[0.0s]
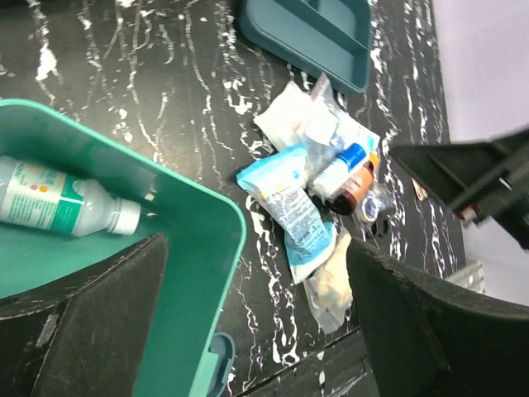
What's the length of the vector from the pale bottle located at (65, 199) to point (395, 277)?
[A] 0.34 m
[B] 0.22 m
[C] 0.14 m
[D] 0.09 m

[B]

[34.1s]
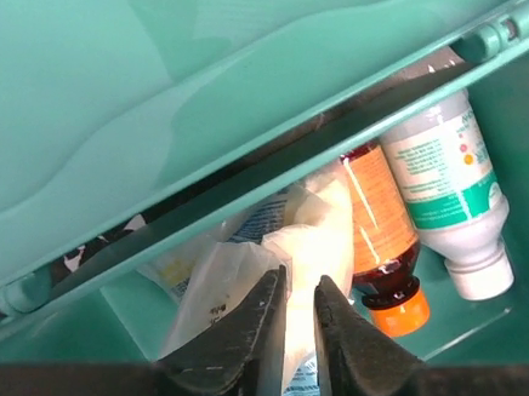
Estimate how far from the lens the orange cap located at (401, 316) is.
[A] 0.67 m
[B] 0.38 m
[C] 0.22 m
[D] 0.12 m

[C]

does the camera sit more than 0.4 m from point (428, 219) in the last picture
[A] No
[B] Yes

[A]

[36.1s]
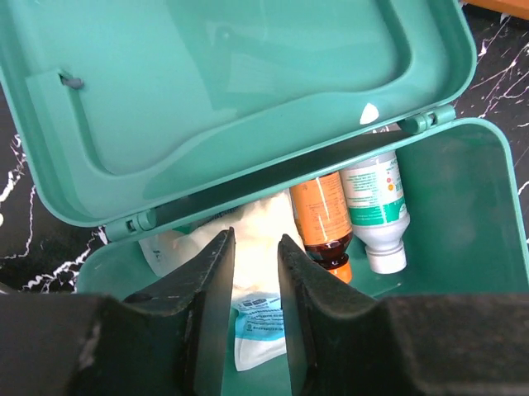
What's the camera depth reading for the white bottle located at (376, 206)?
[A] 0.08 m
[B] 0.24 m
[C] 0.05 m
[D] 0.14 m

[B]

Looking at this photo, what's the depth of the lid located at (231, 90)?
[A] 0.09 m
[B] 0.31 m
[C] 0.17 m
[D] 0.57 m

[C]

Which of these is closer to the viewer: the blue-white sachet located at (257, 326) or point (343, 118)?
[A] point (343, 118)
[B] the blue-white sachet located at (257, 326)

[A]

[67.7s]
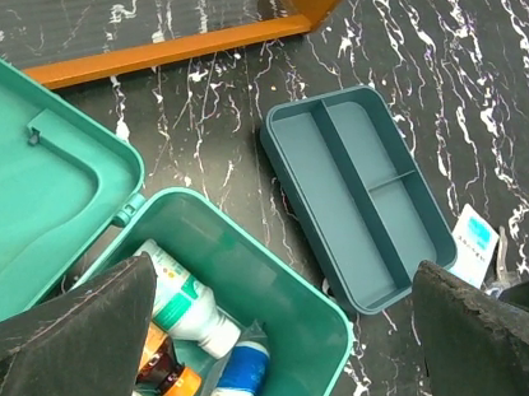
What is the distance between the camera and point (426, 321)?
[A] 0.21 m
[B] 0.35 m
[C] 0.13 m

[C]

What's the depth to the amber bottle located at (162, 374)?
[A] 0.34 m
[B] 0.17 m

[A]

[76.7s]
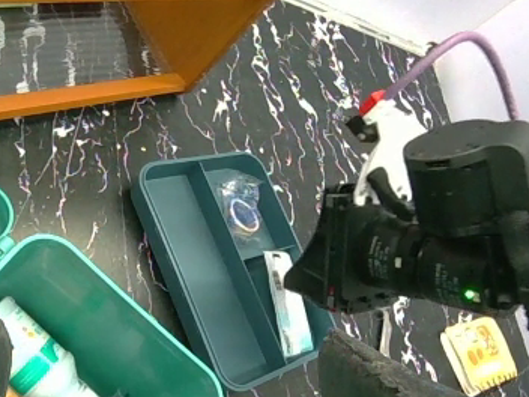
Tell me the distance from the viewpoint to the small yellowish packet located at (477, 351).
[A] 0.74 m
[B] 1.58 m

[A]

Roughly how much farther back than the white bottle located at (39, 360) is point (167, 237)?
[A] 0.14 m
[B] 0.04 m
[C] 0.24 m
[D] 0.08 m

[A]

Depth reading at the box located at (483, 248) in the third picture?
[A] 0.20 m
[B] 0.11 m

[A]

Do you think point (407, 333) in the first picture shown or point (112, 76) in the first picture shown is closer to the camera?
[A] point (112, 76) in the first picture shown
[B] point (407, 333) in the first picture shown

[B]

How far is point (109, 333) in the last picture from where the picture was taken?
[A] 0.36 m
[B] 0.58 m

[A]

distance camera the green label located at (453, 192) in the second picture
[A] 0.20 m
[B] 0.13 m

[A]

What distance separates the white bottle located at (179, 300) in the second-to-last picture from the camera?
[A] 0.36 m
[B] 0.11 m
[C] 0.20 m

[A]

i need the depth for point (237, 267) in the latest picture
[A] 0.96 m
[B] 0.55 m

[B]

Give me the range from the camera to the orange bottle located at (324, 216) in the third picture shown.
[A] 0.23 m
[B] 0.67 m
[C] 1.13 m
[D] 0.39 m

[A]

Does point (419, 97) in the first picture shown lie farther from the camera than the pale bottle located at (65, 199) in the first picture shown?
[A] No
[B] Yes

[B]

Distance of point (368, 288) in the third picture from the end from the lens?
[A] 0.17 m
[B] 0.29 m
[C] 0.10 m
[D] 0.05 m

[B]

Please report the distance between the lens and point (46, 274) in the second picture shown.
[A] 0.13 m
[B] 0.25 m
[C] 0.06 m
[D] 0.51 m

[A]

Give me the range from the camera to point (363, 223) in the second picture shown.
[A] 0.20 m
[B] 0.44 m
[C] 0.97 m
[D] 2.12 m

[A]

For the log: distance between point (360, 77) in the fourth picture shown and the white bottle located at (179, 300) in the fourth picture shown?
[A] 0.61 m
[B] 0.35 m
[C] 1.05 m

[B]

